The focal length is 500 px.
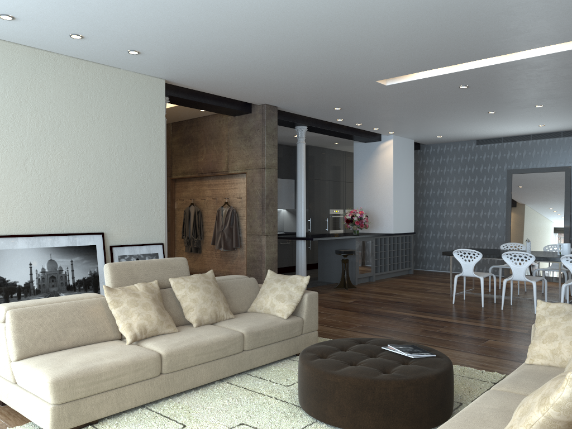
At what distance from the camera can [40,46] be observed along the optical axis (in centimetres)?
490

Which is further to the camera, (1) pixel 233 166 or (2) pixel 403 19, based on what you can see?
(1) pixel 233 166

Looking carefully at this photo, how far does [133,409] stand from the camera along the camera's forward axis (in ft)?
11.0

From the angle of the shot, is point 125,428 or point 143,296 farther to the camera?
point 143,296

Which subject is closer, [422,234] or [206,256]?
[206,256]

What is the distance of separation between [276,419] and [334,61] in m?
3.75

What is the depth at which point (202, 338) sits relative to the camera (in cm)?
382

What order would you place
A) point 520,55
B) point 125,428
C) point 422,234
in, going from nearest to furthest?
point 125,428 < point 520,55 < point 422,234

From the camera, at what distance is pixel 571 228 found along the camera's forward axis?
979 centimetres

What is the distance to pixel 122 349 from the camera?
345cm

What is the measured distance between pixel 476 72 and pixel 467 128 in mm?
4027

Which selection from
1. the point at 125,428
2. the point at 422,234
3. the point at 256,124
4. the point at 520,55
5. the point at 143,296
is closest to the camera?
the point at 125,428

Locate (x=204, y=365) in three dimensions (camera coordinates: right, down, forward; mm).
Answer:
(-614, 1142, 3745)

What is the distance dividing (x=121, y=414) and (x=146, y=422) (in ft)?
0.73

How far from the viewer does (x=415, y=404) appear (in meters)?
2.95

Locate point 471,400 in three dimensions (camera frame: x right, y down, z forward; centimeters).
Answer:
(131, 131, 350)

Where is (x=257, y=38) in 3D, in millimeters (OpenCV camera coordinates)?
(-267, -1661, 4684)

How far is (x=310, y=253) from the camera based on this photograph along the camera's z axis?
11.9 m

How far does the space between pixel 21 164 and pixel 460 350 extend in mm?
4663

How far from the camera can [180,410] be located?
3318 millimetres

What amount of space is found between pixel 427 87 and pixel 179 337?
4591 mm

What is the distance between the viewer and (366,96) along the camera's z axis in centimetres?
700

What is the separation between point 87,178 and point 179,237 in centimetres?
375
